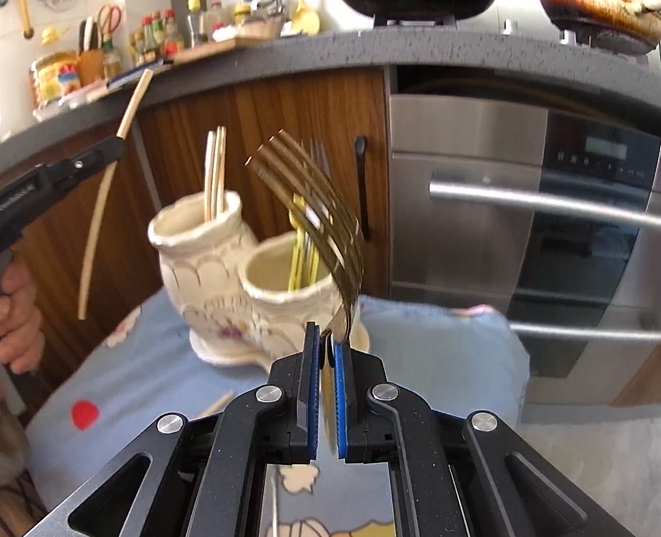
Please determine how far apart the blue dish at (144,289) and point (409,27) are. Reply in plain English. This image doesn't seem to have a blue dish in it.
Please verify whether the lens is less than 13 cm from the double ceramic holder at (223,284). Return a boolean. False
